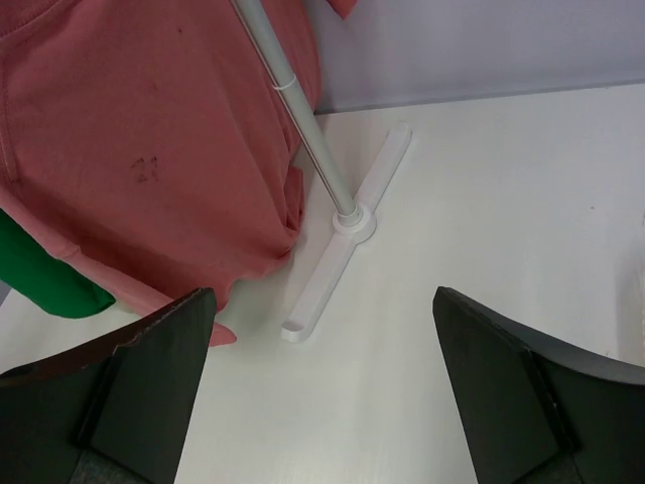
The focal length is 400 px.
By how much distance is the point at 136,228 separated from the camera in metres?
0.323

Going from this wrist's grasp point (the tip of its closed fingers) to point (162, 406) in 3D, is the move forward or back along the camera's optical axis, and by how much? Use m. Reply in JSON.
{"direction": "back", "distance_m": 0.044}

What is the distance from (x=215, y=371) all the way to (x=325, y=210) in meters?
0.274

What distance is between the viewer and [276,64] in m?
0.340

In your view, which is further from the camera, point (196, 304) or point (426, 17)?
point (426, 17)

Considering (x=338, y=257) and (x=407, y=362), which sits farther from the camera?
(x=338, y=257)

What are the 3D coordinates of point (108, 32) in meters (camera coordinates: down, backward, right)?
(-0.148, -0.270, -0.151)

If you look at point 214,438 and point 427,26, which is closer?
point 214,438

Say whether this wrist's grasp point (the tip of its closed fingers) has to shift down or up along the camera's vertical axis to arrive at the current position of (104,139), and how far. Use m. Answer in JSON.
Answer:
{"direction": "up", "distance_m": 0.097}

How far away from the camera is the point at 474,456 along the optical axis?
0.114 m

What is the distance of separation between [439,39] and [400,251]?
320mm

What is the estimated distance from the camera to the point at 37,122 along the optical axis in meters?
0.246

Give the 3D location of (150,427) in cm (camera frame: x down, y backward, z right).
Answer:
(4.6, -9.9, -4.4)

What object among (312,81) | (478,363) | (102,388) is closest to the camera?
(102,388)

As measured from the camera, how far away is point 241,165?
0.419 meters

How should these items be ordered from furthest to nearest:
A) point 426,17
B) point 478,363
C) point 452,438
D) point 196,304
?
point 426,17
point 452,438
point 196,304
point 478,363

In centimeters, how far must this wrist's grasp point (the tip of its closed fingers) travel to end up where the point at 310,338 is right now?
36.5

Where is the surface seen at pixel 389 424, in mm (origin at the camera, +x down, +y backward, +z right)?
(192, -424, 68)

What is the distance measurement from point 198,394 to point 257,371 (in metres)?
0.086

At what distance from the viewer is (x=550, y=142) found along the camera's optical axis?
0.540 meters

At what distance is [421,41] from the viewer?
0.582m

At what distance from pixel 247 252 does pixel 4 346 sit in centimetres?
51.8

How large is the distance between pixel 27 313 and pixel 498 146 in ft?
2.681

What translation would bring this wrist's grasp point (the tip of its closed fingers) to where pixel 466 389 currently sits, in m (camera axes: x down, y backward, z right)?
(0.024, 0.030, 0.044)

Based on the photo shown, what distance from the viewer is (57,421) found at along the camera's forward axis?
0.065 metres

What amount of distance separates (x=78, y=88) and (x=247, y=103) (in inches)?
7.33

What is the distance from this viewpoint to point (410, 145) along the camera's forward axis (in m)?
0.613
